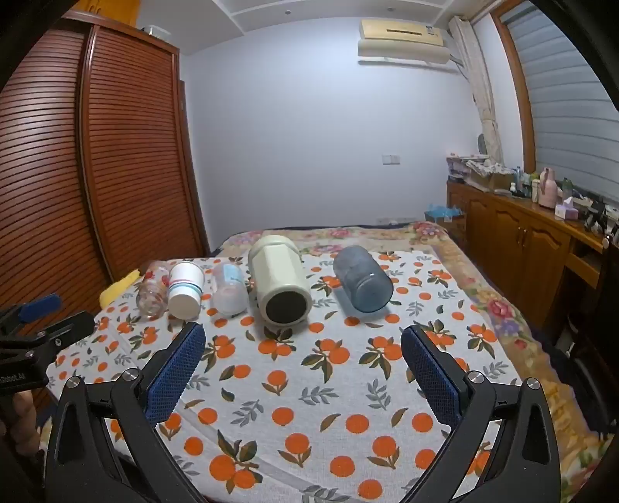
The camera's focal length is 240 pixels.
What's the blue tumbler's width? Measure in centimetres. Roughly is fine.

~6 cm

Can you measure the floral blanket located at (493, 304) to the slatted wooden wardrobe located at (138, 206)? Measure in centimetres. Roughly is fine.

~151 cm

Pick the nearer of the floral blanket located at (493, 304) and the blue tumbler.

the blue tumbler

